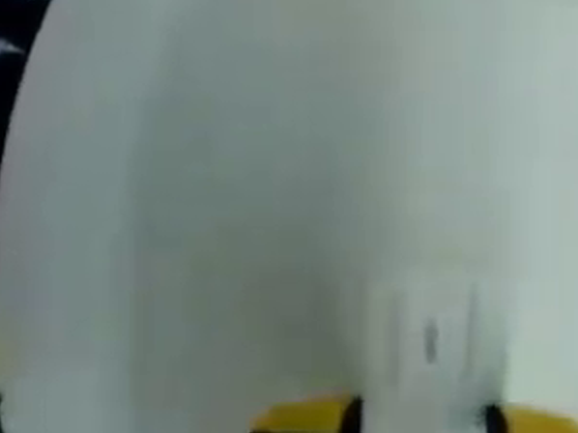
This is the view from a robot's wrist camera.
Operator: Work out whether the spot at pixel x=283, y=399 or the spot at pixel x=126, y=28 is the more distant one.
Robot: The spot at pixel x=126, y=28.
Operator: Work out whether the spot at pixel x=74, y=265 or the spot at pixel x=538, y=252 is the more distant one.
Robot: The spot at pixel x=74, y=265.
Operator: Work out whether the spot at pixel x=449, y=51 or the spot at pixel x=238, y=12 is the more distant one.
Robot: The spot at pixel x=238, y=12.
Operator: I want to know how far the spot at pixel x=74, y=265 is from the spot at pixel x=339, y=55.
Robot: 14.1cm.
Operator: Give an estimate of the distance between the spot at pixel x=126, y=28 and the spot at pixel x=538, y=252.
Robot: 19.1cm.
